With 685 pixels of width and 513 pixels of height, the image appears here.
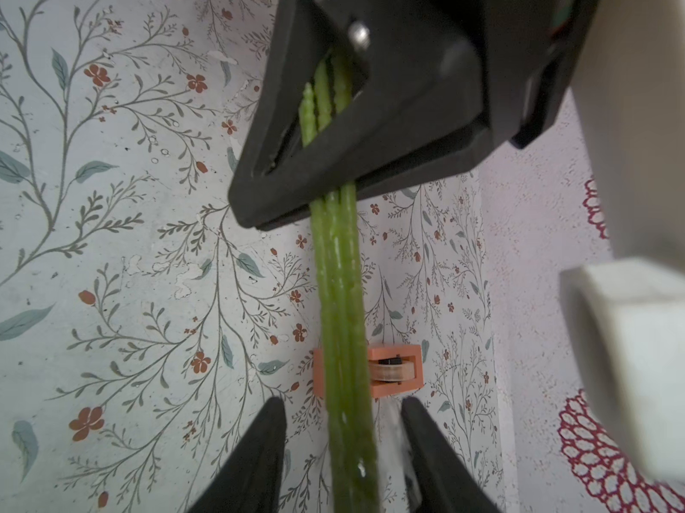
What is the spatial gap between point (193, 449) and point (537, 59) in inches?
11.71

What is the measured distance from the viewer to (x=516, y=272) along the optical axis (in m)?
0.581

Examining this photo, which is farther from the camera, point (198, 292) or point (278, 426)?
point (198, 292)

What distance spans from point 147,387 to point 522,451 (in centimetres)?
61.0

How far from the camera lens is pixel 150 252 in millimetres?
235

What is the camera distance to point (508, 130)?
8.4 centimetres

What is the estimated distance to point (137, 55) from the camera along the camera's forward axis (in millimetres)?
252

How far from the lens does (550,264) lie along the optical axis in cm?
53.8

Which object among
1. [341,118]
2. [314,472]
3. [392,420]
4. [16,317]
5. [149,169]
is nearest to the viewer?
[341,118]

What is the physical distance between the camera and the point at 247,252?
0.936 feet

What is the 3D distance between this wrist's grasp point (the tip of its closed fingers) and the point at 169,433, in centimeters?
20.1

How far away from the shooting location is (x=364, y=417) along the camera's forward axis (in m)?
0.075

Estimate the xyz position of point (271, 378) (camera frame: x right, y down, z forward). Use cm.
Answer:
(-6.9, 11.0, 28.0)

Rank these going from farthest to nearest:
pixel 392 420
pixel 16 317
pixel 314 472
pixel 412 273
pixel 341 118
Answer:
pixel 412 273
pixel 392 420
pixel 314 472
pixel 16 317
pixel 341 118

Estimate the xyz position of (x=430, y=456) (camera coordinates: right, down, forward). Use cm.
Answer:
(2.1, 4.5, 6.9)

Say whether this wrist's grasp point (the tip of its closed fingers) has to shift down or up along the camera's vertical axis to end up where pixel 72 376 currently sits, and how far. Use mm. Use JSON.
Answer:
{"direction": "down", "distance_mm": 27}

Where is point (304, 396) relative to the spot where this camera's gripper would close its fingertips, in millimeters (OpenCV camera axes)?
(-40, 85, 201)

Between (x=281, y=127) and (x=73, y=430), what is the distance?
0.237 m

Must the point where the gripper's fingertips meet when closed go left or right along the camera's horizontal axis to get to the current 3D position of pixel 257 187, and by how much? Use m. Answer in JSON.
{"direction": "left", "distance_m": 0.029}

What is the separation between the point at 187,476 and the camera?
8.91 inches

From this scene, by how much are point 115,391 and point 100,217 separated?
0.121 m

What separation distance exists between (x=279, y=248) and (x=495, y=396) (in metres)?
0.479

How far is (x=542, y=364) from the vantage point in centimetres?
52.3

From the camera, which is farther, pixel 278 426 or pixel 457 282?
pixel 457 282

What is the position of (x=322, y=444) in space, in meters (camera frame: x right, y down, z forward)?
(-0.021, 0.182, 0.300)

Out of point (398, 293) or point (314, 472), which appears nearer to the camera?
point (314, 472)
